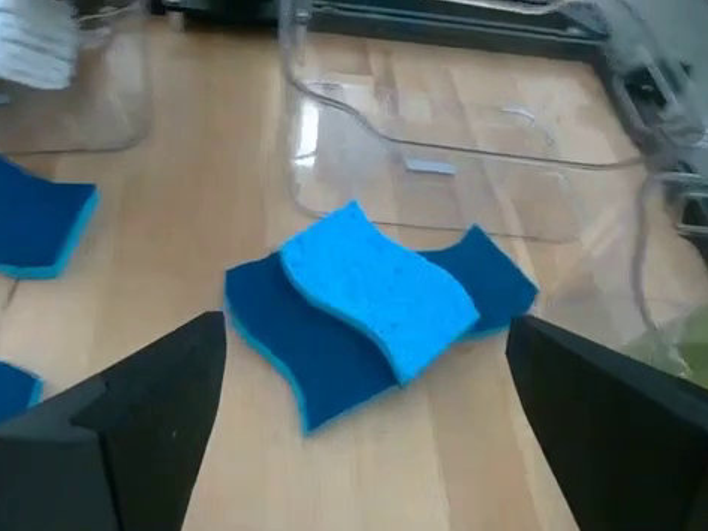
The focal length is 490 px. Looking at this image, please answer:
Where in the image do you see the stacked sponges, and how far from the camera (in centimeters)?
(379, 287), 27.3 centimeters

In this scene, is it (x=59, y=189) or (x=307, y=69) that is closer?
(x=59, y=189)

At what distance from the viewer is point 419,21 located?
470mm

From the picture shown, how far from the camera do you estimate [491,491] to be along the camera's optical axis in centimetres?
26.2

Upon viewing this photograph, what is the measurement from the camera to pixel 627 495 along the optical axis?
7.5 centimetres

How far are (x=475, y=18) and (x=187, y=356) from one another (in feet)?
1.675

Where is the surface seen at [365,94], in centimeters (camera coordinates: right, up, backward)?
(0.9, 14.8, -41.8)

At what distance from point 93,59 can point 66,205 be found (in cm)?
16.2

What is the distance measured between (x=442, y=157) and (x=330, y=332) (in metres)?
0.195

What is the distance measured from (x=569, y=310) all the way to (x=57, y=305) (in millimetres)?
321

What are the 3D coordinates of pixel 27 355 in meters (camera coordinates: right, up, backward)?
(-0.173, -0.048, -0.243)

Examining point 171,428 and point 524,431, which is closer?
point 171,428

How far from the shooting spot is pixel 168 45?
401mm

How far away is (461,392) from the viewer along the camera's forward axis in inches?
11.34

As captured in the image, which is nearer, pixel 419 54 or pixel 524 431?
pixel 524 431

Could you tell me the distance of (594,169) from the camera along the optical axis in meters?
0.425

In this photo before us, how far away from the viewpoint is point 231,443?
0.799 ft

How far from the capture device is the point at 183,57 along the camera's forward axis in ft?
1.301
